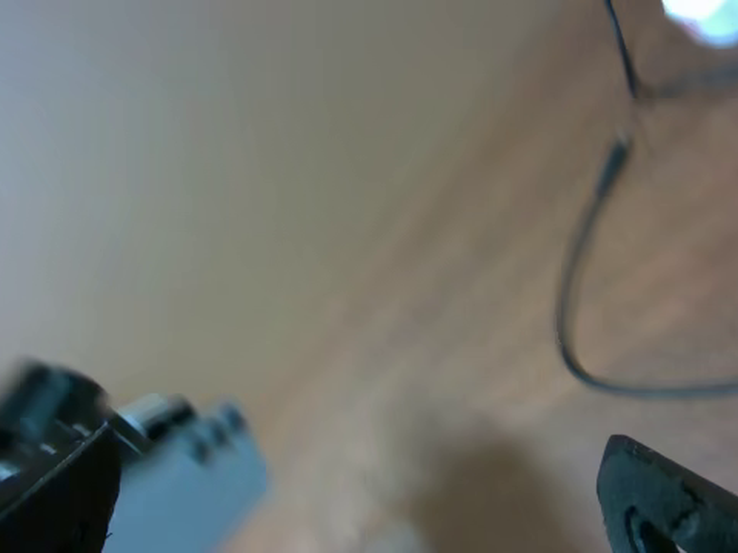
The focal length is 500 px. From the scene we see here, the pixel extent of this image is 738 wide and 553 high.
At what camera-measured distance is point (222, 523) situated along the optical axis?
0.295 metres

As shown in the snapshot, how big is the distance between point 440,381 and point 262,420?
50.1 cm

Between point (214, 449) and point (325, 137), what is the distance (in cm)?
39.4

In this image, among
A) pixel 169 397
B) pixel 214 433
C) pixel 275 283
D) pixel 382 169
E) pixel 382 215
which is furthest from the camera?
pixel 169 397

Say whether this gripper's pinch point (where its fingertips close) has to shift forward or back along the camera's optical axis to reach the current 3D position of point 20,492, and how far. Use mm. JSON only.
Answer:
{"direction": "back", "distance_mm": 27}

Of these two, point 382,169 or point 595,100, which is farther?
point 382,169

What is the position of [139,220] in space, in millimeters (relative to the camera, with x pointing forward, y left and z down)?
(657, 307, -75)

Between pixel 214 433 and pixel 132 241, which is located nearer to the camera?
pixel 214 433

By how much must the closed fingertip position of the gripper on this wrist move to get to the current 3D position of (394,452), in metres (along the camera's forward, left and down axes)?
(0.315, -0.023, 0.110)

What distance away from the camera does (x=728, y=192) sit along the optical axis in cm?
24.4

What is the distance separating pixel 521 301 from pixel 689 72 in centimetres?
17.3

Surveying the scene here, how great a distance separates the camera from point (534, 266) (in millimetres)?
354

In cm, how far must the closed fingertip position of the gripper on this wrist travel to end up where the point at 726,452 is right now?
17.6

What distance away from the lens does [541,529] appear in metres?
0.252

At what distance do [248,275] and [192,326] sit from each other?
0.144 meters

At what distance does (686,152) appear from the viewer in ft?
0.910

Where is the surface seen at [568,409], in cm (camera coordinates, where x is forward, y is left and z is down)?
(27.2, -10.8, 7.2)

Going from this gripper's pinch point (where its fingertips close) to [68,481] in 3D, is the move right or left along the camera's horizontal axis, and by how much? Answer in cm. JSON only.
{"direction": "left", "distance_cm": 4.6}

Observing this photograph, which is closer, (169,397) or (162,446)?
(162,446)

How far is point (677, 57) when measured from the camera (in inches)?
12.52

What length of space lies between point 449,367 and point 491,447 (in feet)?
0.298

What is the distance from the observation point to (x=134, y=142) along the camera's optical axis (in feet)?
1.928

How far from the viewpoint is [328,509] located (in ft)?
1.535

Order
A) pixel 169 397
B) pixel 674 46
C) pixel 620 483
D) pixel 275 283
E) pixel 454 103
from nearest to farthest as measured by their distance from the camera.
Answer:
pixel 620 483
pixel 674 46
pixel 454 103
pixel 275 283
pixel 169 397

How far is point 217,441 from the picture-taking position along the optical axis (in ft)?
0.988

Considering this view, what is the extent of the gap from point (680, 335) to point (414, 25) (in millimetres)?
410

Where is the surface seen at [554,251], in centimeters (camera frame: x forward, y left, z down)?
(34.2, -12.6, -1.7)
